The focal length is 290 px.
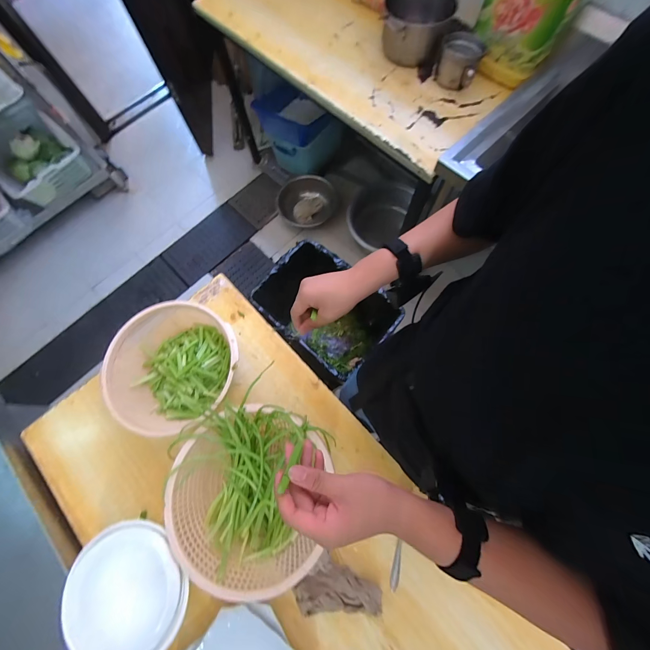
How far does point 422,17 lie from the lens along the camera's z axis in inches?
39.86

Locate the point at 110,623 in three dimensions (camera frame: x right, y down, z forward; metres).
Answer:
(-0.367, 0.511, 0.494)

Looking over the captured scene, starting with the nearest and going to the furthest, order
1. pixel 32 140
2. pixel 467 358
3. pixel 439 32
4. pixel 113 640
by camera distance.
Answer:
1. pixel 467 358
2. pixel 113 640
3. pixel 439 32
4. pixel 32 140

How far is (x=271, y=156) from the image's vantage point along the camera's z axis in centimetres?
184.5

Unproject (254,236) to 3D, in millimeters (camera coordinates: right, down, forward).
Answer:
(-414, -525, 1709)

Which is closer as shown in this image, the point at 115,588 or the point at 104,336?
the point at 115,588

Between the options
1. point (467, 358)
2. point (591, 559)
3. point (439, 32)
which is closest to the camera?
point (591, 559)

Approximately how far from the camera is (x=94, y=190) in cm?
178.2

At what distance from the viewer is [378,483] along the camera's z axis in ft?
0.986

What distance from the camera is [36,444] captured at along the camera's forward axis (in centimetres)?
67.7

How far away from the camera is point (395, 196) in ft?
5.418

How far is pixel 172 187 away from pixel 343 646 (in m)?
2.364

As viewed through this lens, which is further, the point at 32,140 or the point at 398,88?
the point at 32,140

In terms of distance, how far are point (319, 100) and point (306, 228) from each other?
2.393 feet

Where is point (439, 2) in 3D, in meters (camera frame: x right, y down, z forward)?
(0.390, -1.101, 0.986)

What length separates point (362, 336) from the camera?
1.185 m

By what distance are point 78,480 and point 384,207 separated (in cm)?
168.1

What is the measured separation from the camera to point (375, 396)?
519 millimetres

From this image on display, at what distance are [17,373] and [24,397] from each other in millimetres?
147

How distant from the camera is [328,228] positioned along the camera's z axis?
1.695 m

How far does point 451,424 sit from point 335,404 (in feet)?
1.096

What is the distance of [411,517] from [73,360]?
76.79 inches

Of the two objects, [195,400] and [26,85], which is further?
[26,85]
